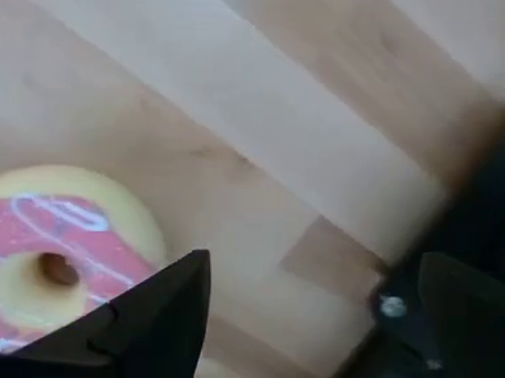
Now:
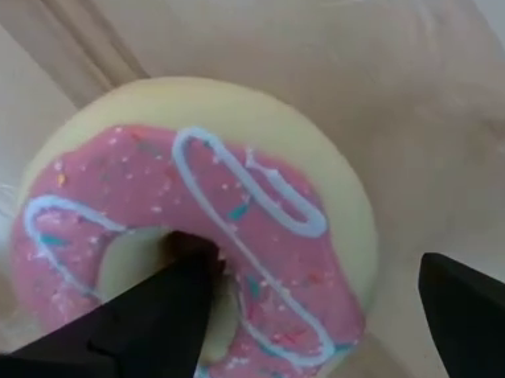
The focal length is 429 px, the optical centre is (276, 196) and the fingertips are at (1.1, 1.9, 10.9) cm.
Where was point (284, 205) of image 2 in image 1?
[80, 218]
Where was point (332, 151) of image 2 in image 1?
[109, 183]
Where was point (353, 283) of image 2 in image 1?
[136, 247]
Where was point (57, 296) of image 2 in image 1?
out of view
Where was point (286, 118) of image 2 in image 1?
[70, 174]
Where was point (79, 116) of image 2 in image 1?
out of view
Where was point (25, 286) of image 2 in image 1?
out of view
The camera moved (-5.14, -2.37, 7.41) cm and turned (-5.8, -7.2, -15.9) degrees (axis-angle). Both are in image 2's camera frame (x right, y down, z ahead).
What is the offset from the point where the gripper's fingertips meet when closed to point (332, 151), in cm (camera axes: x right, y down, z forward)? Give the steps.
Same point in image 1: (109, 183)
Lens distortion: small
Without the rotation = (109, 183) rotated by (5.8, 7.2, 15.9) degrees = (182, 104)
Shift in x = 182 - 332 = -150 px
Pixels from centre = 182 - 276 = -94 px
Depth = (focal length * move right - pixels from centre * move ahead) / shift = (429 * (-5.14) - (-94) * 7.41) / (-150) = (-2205.06 - (-696.54)) / (-150) = -1508.52 / (-150) = 10.1 cm
Right of the camera = (x - centre x) * depth / focal length = (332 - 276) * 10.1 / 429 = 1.3 cm
Down from the camera = (y - centre y) * depth / focal length = (151 - 196) * 10.1 / 429 = -1.1 cm
Offset = (right, down, depth) - fingertips = (1.3, -1.1, 10.1) - (1.1, 1.9, 10.9) = (0.2, -3.0, -0.8) cm
Between the fingers? no
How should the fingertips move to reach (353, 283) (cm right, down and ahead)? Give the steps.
Same point in image 1: (136, 247)
Lens distortion: small
Without the rotation = (136, 247) rotated by (5.8, 7.2, 15.9) degrees = (191, 171)
Shift in x = 191 - 353 = -162 px
Pixels from centre = 191 - 276 = -85 px
Depth = (focal length * move right - pixels from centre * move ahead) / shift = (429 * (-5.14) - (-85) * 7.41) / (-162) = (-2205.06 - (-629.85)) / (-162) = -1575.21 / (-162) = 9.7 cm
Right of the camera = (x - centre x) * depth / focal length = (353 - 276) * 9.7 / 429 = 1.7 cm
Down from the camera = (y - centre y) * depth / focal length = (283 - 196) * 9.7 / 429 = 2.0 cm
Offset = (right, down, depth) - fingertips = (1.7, 2.0, 9.7) - (1.1, 1.9, 10.9) = (0.6, 0.1, -1.2) cm
Between the fingers? yes
